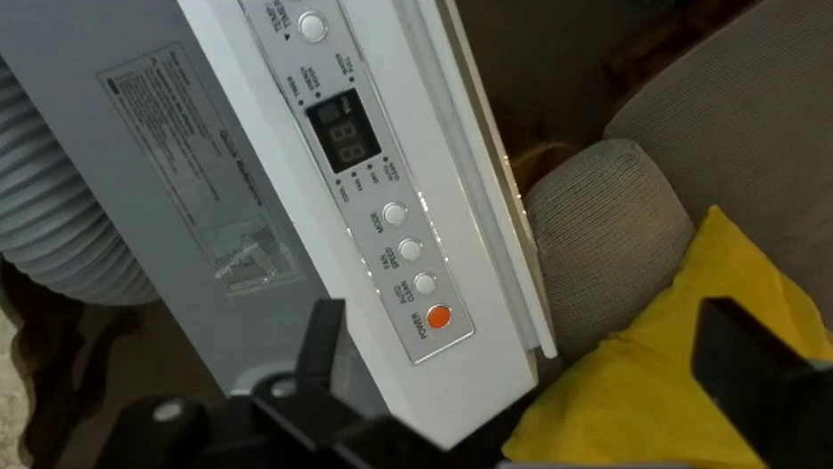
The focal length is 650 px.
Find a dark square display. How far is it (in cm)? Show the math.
Position in the image: (343, 130)
Opposite edges: (329, 98), (359, 163)
Apparent size = sqrt((359 - 329)**2 + (163 - 98)**2) = 72 px
Actual size ~ 3.9 cm
Depth = focal length * actual size / apparent size = 650 * 3.9 / 72 = 35.2 cm
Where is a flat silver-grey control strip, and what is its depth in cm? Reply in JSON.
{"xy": [372, 188], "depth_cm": 37.3}
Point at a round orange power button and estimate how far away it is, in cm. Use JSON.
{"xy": [437, 316], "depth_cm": 41.1}
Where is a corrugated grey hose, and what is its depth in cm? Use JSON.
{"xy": [7, 136], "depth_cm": 52.2}
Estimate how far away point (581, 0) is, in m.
1.10
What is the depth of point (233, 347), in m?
0.45
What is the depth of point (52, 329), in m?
0.85
